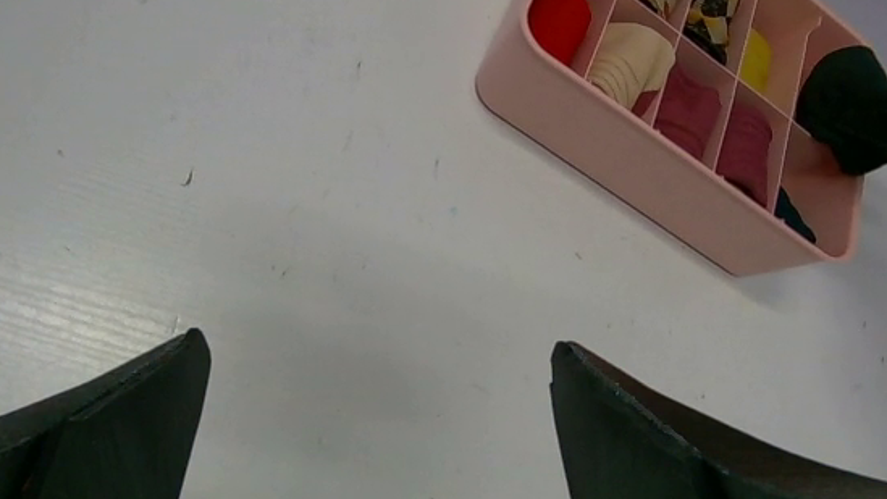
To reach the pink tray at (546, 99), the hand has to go right.
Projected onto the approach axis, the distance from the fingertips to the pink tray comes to 0.298 m.
